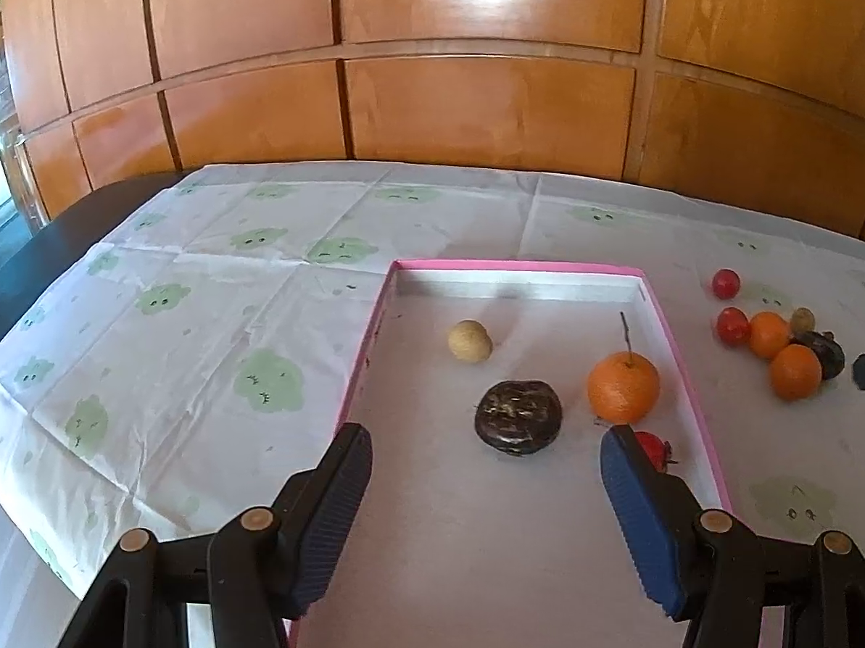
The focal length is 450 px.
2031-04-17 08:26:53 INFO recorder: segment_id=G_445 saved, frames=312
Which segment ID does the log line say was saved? The saved segment ID is G_445.
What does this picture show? A two-fingered gripper is held over a shallow tray with a few pieces of fruit in it, on a table covered with a patterned cloth.
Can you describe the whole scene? A table with a creased, printed cloth stands in front of curved wooden panelling, and a shallow tray on it holds several round, fruit-like items. More small round items lie on the cloth to the right of the tray. Two dark gripper fingers reach in from the bottom of the view.
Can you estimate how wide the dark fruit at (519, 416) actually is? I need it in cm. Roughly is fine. Approx. 5 cm.
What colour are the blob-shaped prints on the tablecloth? Pale green
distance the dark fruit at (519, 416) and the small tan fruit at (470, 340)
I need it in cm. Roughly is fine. Approx. 6 cm.
